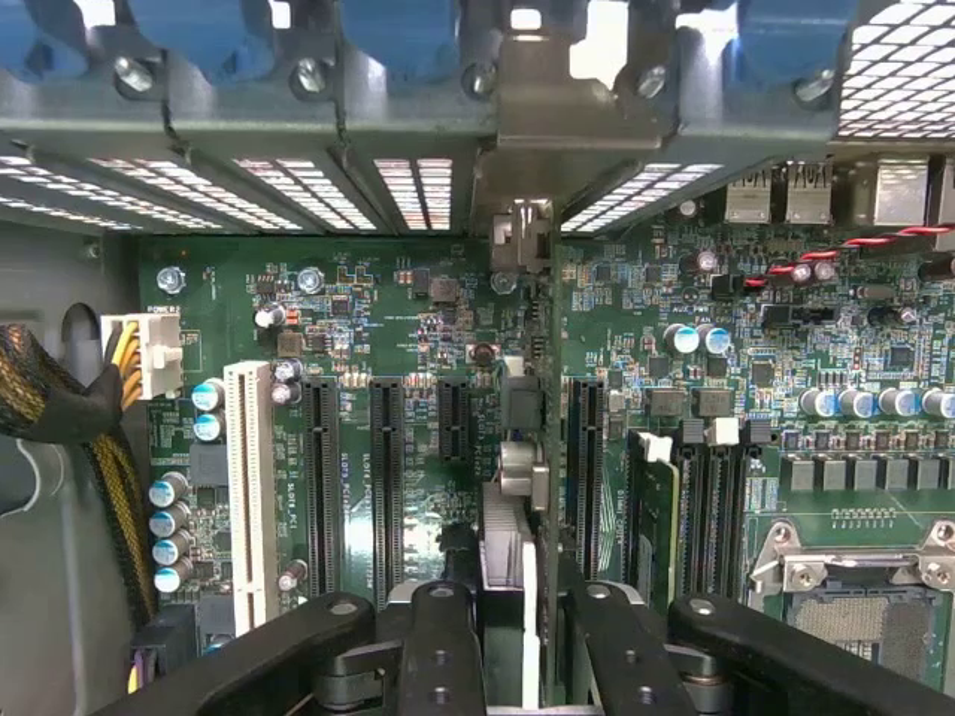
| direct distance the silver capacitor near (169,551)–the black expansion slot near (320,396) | 6.6 cm |
